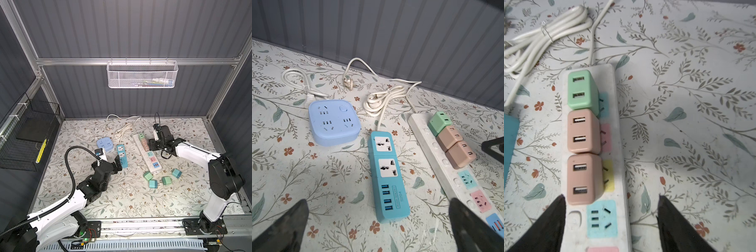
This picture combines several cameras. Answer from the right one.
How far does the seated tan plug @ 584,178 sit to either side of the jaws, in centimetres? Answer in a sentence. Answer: The left/right displacement of the seated tan plug @ 584,178 relative to the tool tip is 2.2 centimetres left.
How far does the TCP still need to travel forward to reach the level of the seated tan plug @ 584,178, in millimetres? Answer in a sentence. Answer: Measured along the approach axis, the fingertips are short of the seated tan plug @ 584,178 by 29 millimetres.
